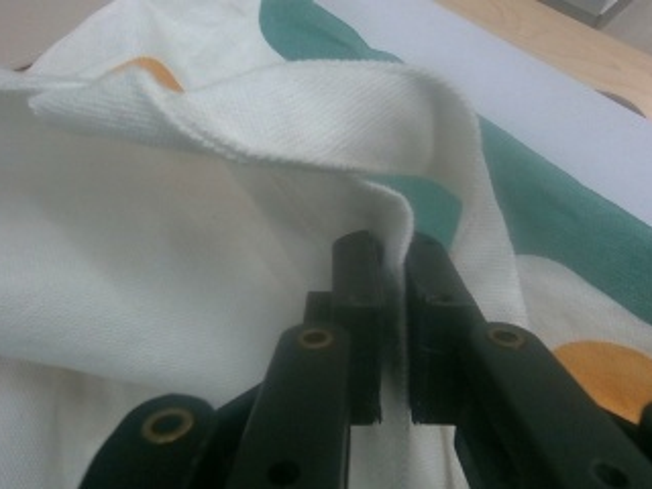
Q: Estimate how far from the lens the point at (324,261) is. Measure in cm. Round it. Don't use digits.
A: Thirteen centimetres.
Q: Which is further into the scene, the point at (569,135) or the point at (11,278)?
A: The point at (569,135).
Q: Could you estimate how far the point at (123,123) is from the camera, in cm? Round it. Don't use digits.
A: Nine centimetres.
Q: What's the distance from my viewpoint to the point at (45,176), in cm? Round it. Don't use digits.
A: Twelve centimetres.
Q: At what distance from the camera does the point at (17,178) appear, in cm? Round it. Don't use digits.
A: Twelve centimetres.
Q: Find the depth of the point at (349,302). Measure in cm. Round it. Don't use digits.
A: Eight centimetres.
